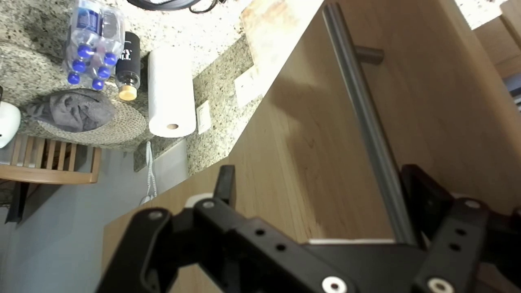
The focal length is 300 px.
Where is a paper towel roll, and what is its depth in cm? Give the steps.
Location: (172, 122)
Opposite edges: (171, 46), (172, 137)
Size in the image = sqrt((172 - 171)^2 + (137 - 46)^2) = 91 px
Real size ≈ 32.5 cm
Depth = focal length * real size / size in the image = 300 * 32.5 / 91 = 107.1 cm
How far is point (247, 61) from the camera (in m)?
1.029
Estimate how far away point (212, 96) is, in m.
1.138
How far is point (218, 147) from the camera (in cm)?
105.5
